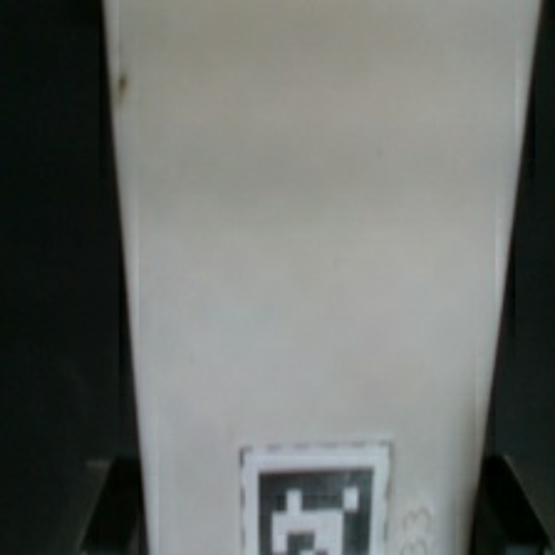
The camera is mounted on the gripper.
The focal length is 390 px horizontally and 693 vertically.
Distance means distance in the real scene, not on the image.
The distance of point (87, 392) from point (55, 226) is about 6.2 centimetres.
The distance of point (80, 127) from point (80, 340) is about 7.3 centimetres.
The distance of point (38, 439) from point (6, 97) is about 11.9 centimetres.
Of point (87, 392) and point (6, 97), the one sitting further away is point (87, 392).
